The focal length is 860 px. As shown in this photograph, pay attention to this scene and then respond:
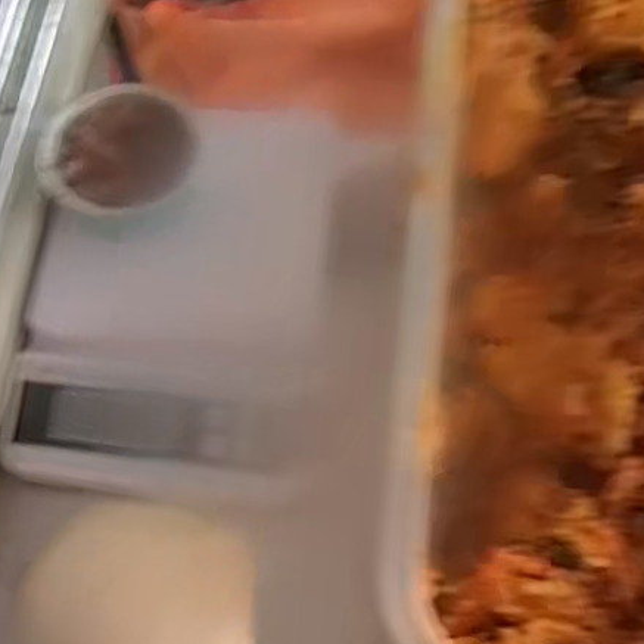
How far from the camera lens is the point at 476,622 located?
33.5 cm

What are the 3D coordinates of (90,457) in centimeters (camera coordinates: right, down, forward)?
(-11.7, 6.9, 42.1)

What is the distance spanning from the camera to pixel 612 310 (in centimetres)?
37.6

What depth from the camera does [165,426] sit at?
428 millimetres

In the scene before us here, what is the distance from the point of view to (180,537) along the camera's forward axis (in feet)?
1.353

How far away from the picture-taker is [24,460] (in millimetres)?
416

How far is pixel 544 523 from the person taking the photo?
0.351 m

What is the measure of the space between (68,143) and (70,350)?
0.111m

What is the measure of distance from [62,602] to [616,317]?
0.907ft

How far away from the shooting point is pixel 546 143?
0.437 metres

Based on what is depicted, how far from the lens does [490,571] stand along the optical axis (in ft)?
1.117

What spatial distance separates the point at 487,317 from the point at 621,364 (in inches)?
2.29

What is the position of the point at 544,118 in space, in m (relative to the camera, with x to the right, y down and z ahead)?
(0.101, -0.093, 0.437)

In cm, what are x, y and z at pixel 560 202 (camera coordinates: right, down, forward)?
(10.2, -5.1, 40.9)

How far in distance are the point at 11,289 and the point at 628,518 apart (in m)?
0.300

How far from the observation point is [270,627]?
0.404 m

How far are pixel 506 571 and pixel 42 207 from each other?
0.289m
